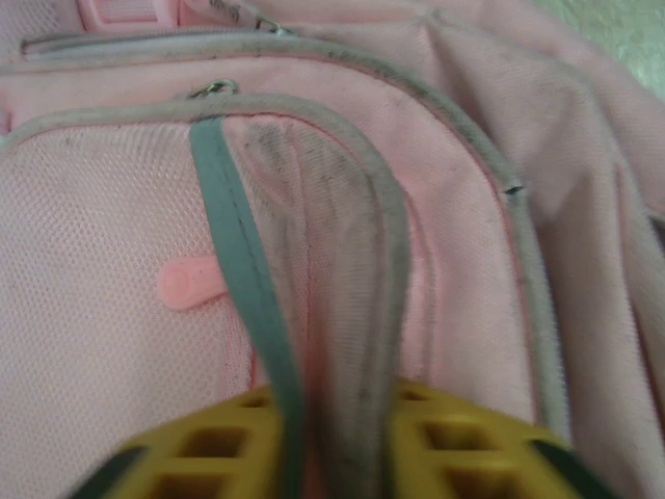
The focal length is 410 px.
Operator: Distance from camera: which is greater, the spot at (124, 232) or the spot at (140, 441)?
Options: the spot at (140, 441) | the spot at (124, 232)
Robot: the spot at (124, 232)
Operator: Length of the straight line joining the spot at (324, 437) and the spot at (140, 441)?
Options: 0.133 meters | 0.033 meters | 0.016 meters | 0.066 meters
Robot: 0.033 meters
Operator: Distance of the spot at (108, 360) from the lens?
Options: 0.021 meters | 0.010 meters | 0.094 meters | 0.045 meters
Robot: 0.094 meters
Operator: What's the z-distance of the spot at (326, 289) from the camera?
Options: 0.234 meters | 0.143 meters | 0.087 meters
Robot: 0.087 meters
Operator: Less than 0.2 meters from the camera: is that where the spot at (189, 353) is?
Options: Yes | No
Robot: Yes
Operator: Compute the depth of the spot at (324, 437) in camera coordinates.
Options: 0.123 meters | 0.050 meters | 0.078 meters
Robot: 0.078 meters
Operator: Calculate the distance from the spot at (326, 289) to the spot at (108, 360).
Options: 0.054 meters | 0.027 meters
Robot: 0.054 meters
